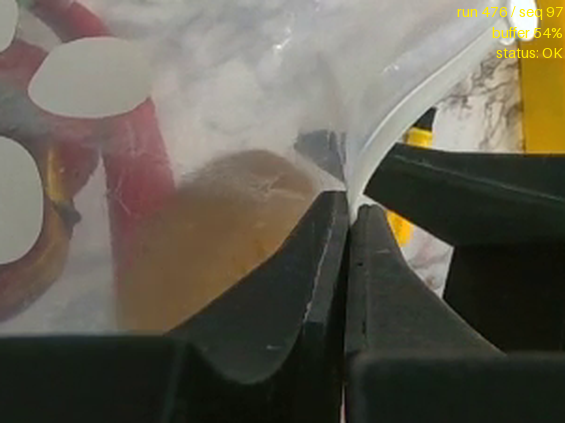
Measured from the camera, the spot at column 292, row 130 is 0.171 metres away.
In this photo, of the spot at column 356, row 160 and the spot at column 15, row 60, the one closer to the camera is the spot at column 356, row 160.
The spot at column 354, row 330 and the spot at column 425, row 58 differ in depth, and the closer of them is the spot at column 354, row 330.
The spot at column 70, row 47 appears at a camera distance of 0.186 metres.
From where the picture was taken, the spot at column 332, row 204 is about 0.138 metres away.
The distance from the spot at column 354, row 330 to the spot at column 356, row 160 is 0.079 metres.
